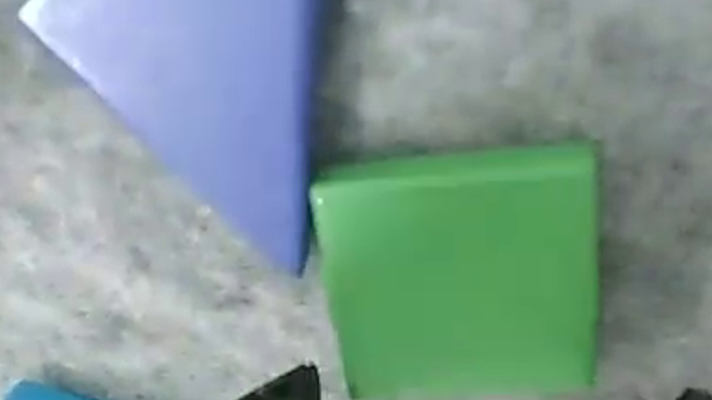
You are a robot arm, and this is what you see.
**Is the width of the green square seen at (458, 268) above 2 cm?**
yes

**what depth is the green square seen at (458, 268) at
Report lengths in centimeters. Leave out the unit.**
10.5

